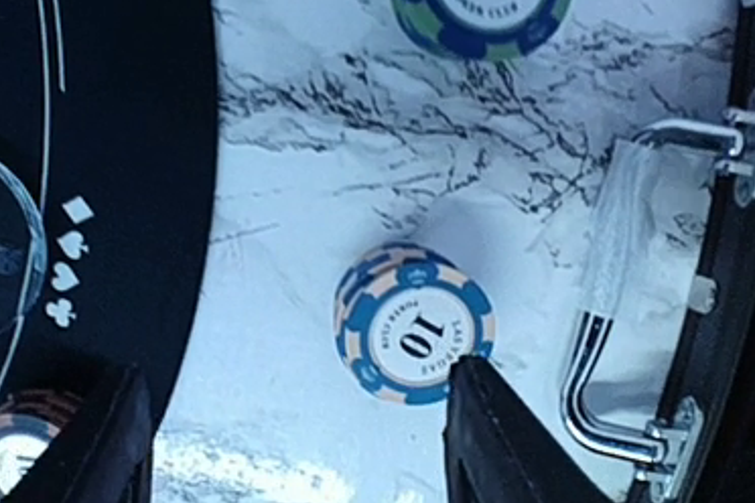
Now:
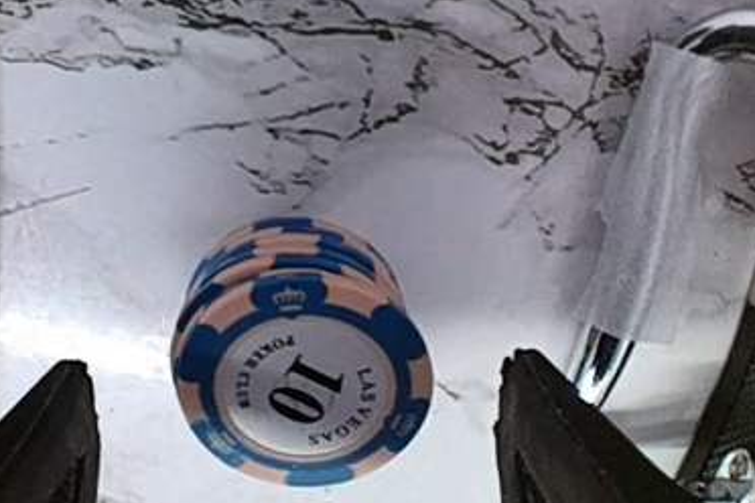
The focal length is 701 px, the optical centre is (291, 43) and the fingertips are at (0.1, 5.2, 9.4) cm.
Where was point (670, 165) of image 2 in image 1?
[628, 215]
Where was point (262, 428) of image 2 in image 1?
[394, 363]
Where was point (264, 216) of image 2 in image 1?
[388, 242]
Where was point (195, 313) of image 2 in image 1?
[358, 290]
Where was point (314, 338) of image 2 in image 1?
[429, 302]
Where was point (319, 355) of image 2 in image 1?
[431, 313]
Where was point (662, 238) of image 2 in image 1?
[624, 262]
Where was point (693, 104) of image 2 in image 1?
[639, 176]
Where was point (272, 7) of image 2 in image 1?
[399, 116]
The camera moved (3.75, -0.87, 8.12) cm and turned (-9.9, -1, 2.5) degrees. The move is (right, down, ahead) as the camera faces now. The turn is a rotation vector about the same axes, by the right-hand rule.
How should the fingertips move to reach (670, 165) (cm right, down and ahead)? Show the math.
In image 1: (628, 215)
Lens distortion: too large to triangulate
Depth by eye ≈ 10.6 cm
Right of the camera ≈ 6.4 cm
Down from the camera ≈ 2.1 cm
From the fingertips = (right, down, depth) − fingertips = (6.4, 2.1, 10.6) − (0.1, 5.2, 9.4) = (6.3, -3.1, 1.2) cm
Between the fingers? no
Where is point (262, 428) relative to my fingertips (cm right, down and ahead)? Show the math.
In image 1: (394, 363)
Lens distortion: large, but it has little effect on this depth
Without the rotation = (394, 363) rotated by (9.9, 1, -2.5) degrees = (411, 222)
Shift in y = 222 − 428 = -206 px
Pixels from centre = 222 − 43 = 179 px
Depth = (focal length × move down − pixels from centre × move ahead) / shift = (701 × (-0.87) − 179 × 8.12) / (-206) = (-609.87 − 1453.48) / (-206) = -2063.35 / (-206) = 10.0 cm
Right of the camera ≈ -0.5 cm
Down from the camera ≈ 6.1 cm
From the fingertips = (right, down, depth) − fingertips = (-0.5, 6.1, 10.0) − (0.1, 5.2, 9.4) = (-0.6, 0.9, 0.6) cm
Between the fingers? maybe
